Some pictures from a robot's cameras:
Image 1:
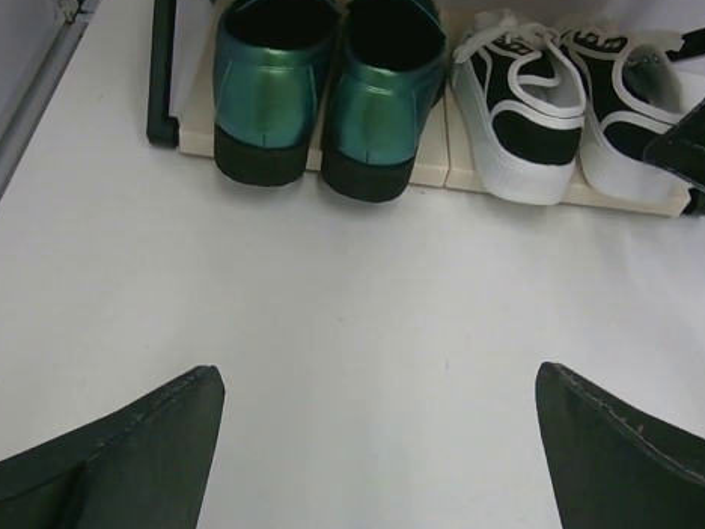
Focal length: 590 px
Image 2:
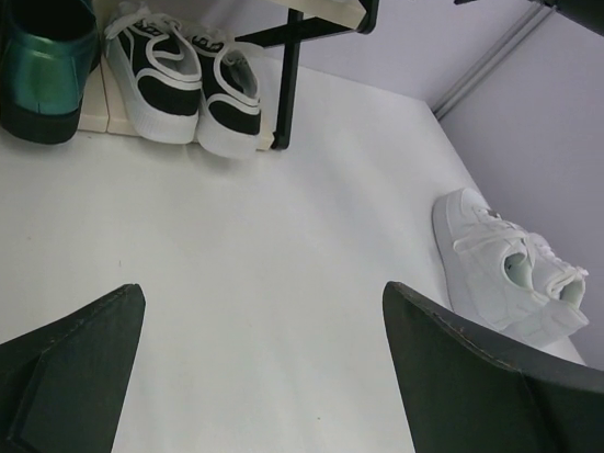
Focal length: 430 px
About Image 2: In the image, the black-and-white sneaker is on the left.
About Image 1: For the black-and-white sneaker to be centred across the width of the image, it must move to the left.
